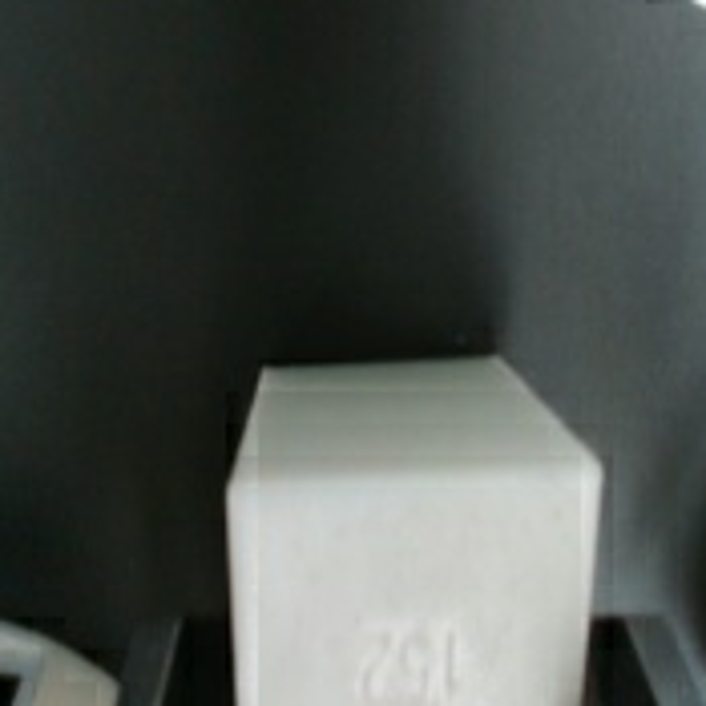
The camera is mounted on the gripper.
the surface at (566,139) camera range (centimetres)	9
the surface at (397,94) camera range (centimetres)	9
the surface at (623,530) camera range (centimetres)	10
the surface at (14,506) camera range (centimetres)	10
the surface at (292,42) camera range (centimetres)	8
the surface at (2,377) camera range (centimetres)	9
